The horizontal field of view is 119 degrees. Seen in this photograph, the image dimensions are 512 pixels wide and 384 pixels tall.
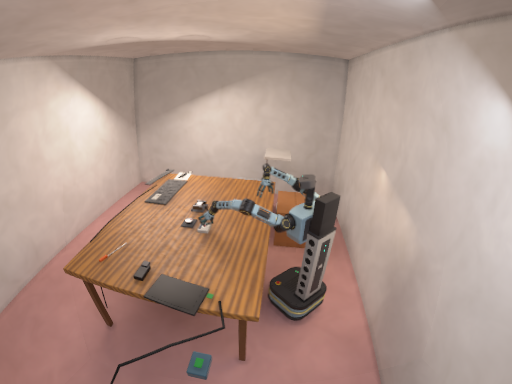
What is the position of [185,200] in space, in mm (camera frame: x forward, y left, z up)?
(2357, 696, -84)

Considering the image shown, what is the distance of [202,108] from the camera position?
3.85m

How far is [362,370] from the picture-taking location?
4.746 ft

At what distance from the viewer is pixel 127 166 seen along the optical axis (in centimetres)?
399.8

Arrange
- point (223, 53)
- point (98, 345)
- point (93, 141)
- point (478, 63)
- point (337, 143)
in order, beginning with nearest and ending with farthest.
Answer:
point (478, 63)
point (98, 345)
point (93, 141)
point (223, 53)
point (337, 143)

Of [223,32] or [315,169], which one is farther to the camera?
[315,169]

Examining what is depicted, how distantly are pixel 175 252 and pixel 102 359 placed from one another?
45.42 inches

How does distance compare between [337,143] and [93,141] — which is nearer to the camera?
[93,141]

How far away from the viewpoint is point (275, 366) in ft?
5.04

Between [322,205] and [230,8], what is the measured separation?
4.840 ft

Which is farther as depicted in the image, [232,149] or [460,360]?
[232,149]

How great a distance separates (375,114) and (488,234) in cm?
185.0

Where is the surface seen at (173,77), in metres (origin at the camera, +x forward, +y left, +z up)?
(3.661, 1.386, 1.923)

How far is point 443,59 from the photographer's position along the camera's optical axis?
3.396 feet

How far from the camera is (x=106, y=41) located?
6.262ft

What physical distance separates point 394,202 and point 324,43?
1.87 m

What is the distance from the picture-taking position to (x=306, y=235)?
171.9 centimetres

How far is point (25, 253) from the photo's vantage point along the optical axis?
1.84m

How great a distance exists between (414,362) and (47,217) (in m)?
3.78

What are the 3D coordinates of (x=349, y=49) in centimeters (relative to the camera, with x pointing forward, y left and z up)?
(243.3, -111.1, 169.3)

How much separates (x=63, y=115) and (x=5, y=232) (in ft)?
5.17

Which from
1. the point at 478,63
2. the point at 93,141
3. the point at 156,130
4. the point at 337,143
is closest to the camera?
the point at 478,63

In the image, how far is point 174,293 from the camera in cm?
127.4
